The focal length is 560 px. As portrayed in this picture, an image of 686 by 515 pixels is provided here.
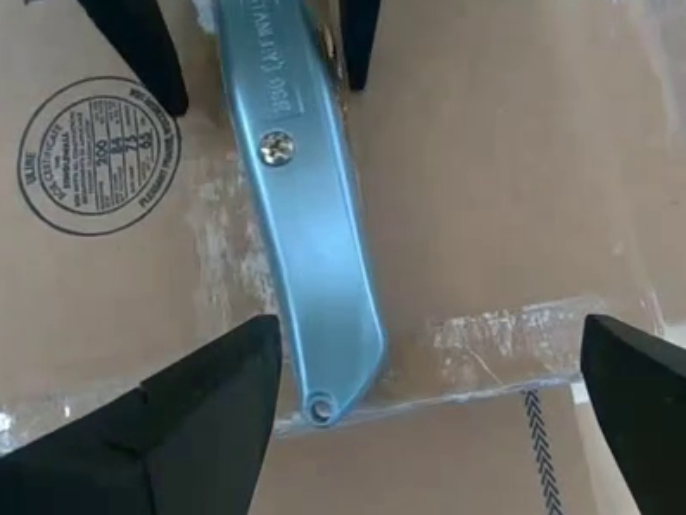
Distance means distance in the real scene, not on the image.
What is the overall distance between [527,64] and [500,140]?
26 millimetres

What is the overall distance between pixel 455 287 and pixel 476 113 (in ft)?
0.169

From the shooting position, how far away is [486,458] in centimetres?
24.2

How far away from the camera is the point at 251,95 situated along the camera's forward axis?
0.152 metres

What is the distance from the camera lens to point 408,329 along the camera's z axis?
0.494 feet

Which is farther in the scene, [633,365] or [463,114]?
[463,114]

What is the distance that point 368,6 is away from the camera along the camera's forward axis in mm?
146

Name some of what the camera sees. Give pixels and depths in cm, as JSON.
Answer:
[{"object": "round printed stamp", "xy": [94, 152], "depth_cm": 17.0}]

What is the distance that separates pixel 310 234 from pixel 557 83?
8.6 cm

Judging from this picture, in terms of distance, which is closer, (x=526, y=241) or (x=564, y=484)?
(x=526, y=241)

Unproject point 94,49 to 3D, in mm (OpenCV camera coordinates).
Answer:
(-76, -64, 175)

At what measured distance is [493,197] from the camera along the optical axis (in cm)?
15.5

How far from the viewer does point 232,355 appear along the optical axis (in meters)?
0.086

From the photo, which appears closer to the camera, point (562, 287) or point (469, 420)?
point (562, 287)

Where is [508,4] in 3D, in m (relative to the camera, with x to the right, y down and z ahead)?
(0.051, -0.077, 0.165)

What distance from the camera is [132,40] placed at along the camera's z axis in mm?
147

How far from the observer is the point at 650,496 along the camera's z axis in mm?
83

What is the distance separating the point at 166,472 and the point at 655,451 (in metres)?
0.068
